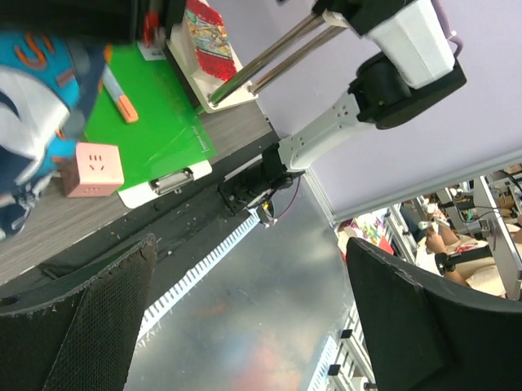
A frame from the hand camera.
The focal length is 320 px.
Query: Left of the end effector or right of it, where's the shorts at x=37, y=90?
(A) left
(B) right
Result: (A)
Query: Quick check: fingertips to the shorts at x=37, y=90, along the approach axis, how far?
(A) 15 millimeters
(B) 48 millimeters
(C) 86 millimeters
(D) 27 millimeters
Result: (C)
